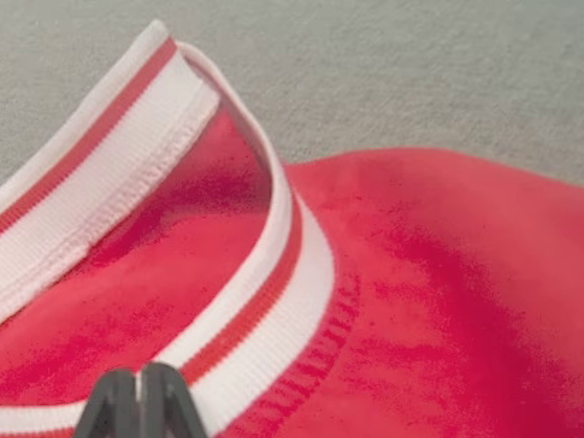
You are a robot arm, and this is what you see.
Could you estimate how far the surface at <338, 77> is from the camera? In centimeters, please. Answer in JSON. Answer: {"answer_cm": 24.0}
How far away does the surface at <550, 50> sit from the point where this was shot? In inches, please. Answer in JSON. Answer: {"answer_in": 9.1}
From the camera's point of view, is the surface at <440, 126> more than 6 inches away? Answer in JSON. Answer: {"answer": true}
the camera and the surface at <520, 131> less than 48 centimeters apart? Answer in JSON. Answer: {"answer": true}
